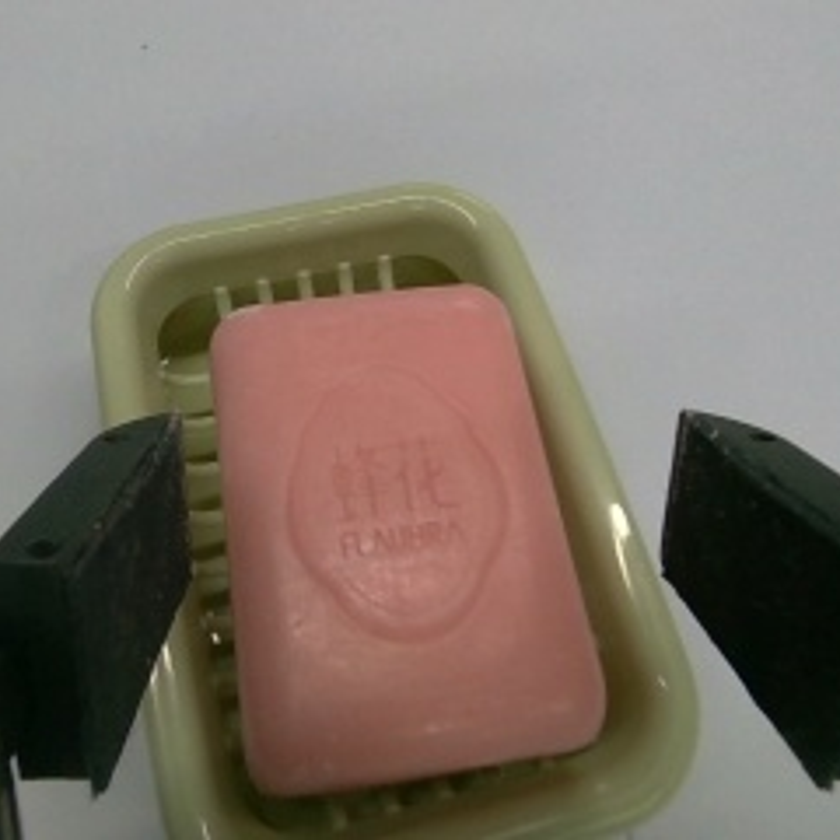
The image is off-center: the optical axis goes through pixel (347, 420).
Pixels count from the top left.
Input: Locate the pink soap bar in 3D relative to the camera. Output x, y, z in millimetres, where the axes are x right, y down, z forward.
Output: (8, 16, 114)
